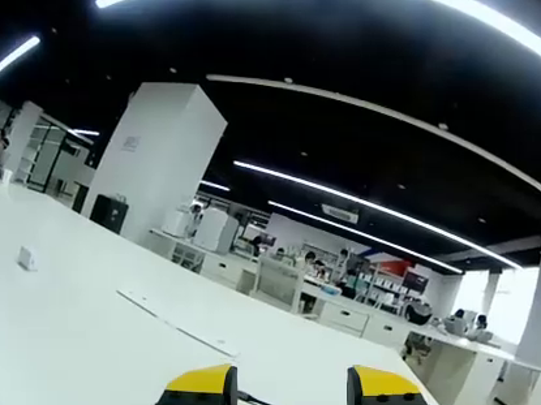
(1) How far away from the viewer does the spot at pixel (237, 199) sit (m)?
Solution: 5.200 m
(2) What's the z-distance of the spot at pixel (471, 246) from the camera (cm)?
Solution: 424.9 cm
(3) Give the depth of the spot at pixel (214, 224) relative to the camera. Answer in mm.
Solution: 2723 mm
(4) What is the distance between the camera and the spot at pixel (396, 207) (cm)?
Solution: 461.2 cm
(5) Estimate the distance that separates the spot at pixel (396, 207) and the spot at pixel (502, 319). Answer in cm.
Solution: 300.3 cm
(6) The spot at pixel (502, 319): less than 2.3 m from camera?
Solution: no
